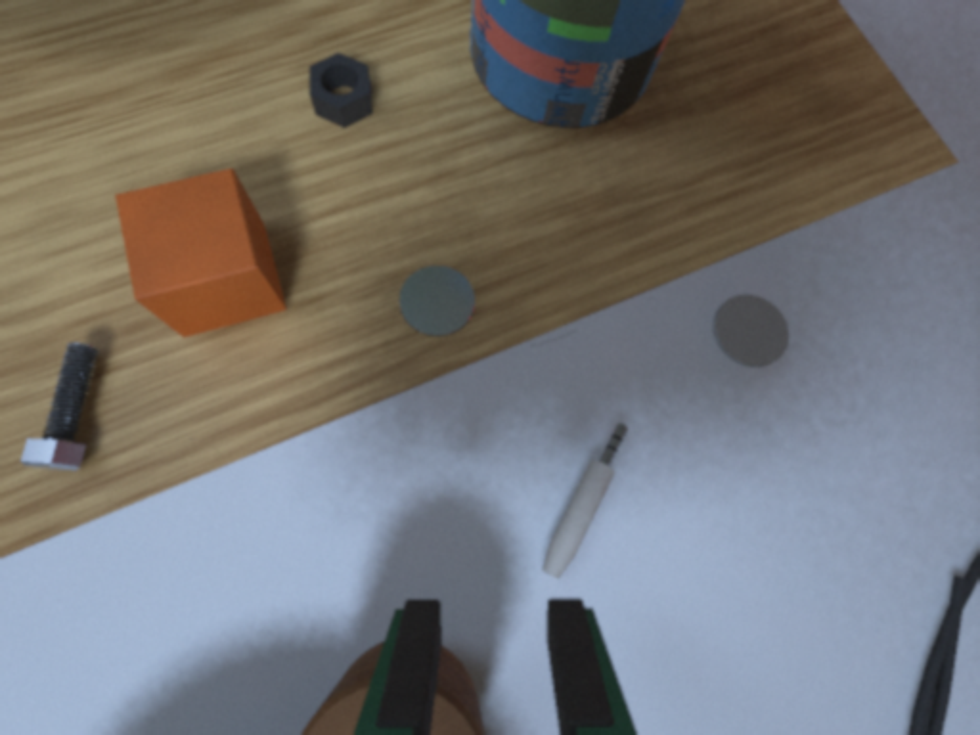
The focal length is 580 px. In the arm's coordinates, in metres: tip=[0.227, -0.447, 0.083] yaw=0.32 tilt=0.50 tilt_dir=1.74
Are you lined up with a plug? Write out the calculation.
Plug: at (582, 508)
Where the gripper would land: (478, 595)
Error right in the image: about 0.029 m
Error up in the image: about 0.023 m
Image right, in the arm's axes = (cos(yaw), sin(yaw)) = (cos(0.32), sin(0.32)) = (0.949, 0.315)
Image up, in the arm's axes = (-sin(yaw), cos(yaw)) = (-0.315, 0.949)
Move = error right * image right + error up * image up = 0.029 * (0.949, 0.315) + 0.023 * (-0.315, 0.949) = (0.020, 0.031) m
New position = tip + move = (0.227, -0.447) + (0.020, 0.031) = (0.247, -0.416) m
Distance to move = sqrt(0.020^2 + 0.031^2) = 0.037 m
Lined up (within 0.02 m)? 0.037 >= 0.02, so no
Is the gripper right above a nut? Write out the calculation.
Nut: at (341, 77)
Where the gripper would land: (478, 595)
Error right in the image: about -0.047 m
Error up in the image: about 0.165 m
Image right, in the arm's axes = (cos(yaw), sin(yaw)) = (cos(0.32), sin(0.32)) = (0.949, 0.315)
Image up, in the arm's axes = (-sin(yaw), cos(yaw)) = (-0.315, 0.949)
Move = error right * image right + error up * image up = -0.047 * (0.949, 0.315) + 0.165 * (-0.315, 0.949) = (-0.097, 0.142) m
New position = tip + move = (0.227, -0.447) + (-0.097, 0.142) = (0.130, -0.305) m
Distance to move = sqrt((-0.097)^2 + 0.142^2) = 0.172 m
Lined up (within 0.02 m)? 0.172 >= 0.02, so no
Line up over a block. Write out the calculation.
Block: at (200, 253)
Where the gripper would land: (478, 595)
Error right in the image: about -0.073 m
Error up in the image: about 0.085 m
Image right, in the arm's axes = (cos(yaw), sin(yaw)) = (cos(0.32), sin(0.32)) = (0.949, 0.315)
Image up, in the arm's axes = (-sin(yaw), cos(yaw)) = (-0.315, 0.949)
Move = error right * image right + error up * image up = -0.073 * (0.949, 0.315) + 0.085 * (-0.315, 0.949) = (-0.096, 0.058) m
New position = tip + move = (0.227, -0.447) + (-0.096, 0.058) = (0.131, -0.389) m
Distance to move = sqrt((-0.096)^2 + 0.058^2) = 0.112 m
Lined up to begin with (within 0.02 m)? 0.112 >= 0.02, so no
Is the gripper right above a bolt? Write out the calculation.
Bolt: at (64, 414)
Where the gripper would land: (478, 595)
Error right in the image: about -0.111 m
Error up in the image: about 0.047 m
Image right, in the arm's axes = (cos(yaw), sin(yaw)) = (cos(0.32), sin(0.32)) = (0.949, 0.315)
Image up, in the arm's axes = (-sin(yaw), cos(yaw)) = (-0.315, 0.949)
Move = error right * image right + error up * image up = -0.111 * (0.949, 0.315) + 0.047 * (-0.315, 0.949) = (-0.120, 0.010) m
New position = tip + move = (0.227, -0.447) + (-0.120, 0.010) = (0.107, -0.437) m
Distance to move = sqrt((-0.120)^2 + 0.010^2) = 0.120 m
Lined up (within 0.02 m)? 0.120 >= 0.02, so no
